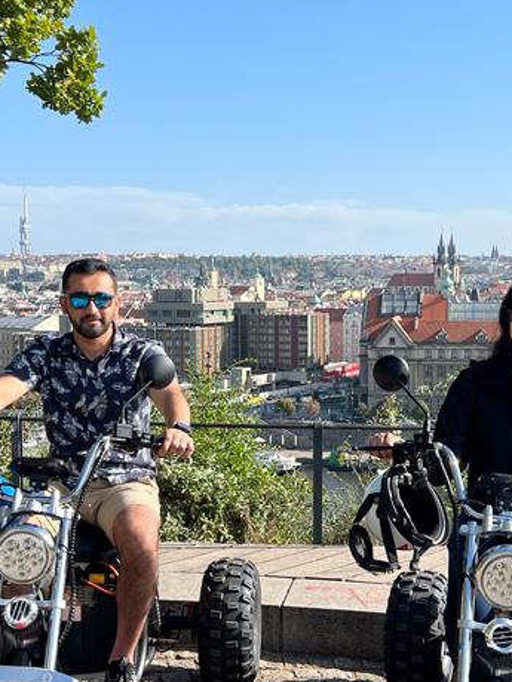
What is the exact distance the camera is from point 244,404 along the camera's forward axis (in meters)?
8.59

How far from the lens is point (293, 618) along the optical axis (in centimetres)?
470

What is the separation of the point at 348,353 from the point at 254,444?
3949 centimetres

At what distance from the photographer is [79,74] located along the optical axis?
28.3 ft

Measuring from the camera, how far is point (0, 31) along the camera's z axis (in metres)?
8.35

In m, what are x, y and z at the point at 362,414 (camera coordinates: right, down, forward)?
(0.98, 0.67, 9.41)

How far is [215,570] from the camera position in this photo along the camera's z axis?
4.27 meters

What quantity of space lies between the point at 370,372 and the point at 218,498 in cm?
464

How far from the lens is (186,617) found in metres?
4.21

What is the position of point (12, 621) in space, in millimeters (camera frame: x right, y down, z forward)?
(-686, 795, 2936)

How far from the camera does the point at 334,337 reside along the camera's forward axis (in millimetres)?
47954

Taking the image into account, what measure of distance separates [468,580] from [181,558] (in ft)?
10.2

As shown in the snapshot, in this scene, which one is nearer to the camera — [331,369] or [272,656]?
[272,656]

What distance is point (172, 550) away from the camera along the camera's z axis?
583 centimetres

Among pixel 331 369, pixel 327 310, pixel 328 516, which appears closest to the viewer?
pixel 328 516

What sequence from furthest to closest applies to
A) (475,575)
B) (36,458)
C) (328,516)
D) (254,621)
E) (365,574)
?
1. (328,516)
2. (365,574)
3. (254,621)
4. (36,458)
5. (475,575)

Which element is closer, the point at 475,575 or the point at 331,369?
the point at 475,575

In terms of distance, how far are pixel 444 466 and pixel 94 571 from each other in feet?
4.03

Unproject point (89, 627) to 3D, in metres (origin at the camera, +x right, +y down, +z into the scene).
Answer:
(-0.56, 0.96, 3.48)

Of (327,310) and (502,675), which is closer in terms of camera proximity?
(502,675)

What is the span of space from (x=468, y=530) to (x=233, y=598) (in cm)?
151

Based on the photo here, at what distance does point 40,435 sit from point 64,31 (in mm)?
3331

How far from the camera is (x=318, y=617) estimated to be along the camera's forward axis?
4.69 m
